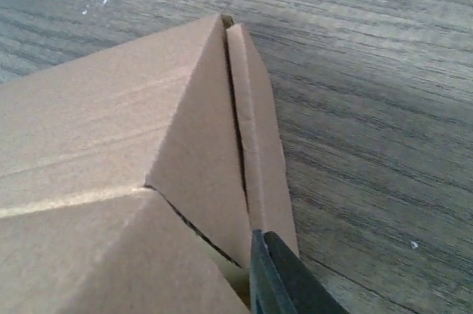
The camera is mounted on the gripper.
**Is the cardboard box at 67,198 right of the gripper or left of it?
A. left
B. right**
A

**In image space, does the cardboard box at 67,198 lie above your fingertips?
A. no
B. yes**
B

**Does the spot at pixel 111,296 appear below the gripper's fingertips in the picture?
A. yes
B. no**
A

